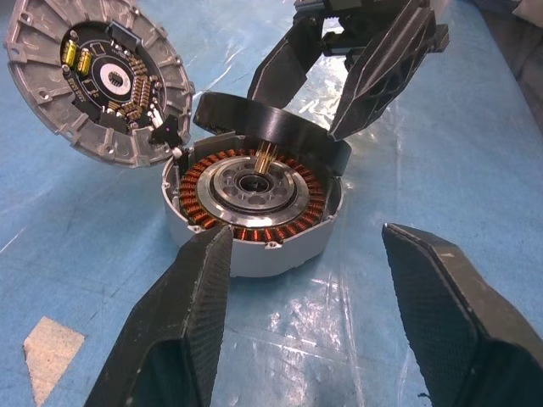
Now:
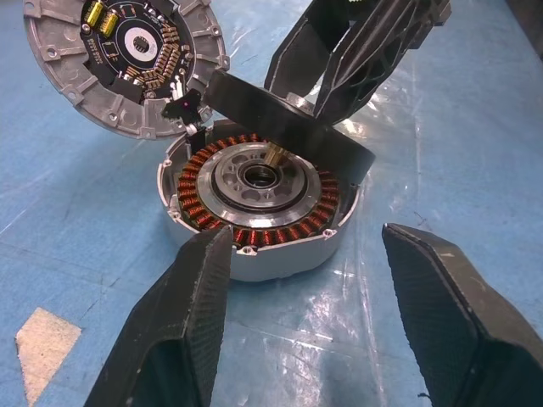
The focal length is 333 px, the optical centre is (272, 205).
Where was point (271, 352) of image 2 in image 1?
[260, 356]
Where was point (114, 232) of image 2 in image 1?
[114, 245]
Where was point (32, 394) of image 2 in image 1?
[40, 397]
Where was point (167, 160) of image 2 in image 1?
[165, 183]
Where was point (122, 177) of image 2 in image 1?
[121, 192]
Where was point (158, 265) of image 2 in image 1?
[155, 276]
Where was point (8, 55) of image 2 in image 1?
out of view
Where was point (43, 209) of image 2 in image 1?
[46, 223]
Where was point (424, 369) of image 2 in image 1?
on the gripper
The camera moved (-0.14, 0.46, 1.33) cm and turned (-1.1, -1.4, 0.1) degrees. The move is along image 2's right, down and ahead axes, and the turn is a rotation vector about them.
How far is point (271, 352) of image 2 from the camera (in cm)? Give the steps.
Match in image 1: (260, 356)
Lens distortion: small
Without the rotation = (260, 356) rotated by (1.1, 1.4, -0.1) degrees = (268, 348)
Disparity in y = 348 - 352 = -4 px, too small to triangulate
Depth by eye ~ 12.8 cm
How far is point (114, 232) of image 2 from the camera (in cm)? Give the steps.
Match in image 1: (114, 245)
Lens distortion: small
Without the rotation = (114, 245) rotated by (1.1, 1.4, -0.1) degrees = (124, 238)
Disparity in x = 124 - 114 = 10 px
Pixels from centre = 124 - 272 = -148 px
Depth = (focal length * move right - pixels from centre * move ahead) / disparity = (333 * (-0.14) - (-148) * 1.33) / 10 = (-46.62 - (-196.84)) / 10 = 150.22 / 10 = 15.0 cm
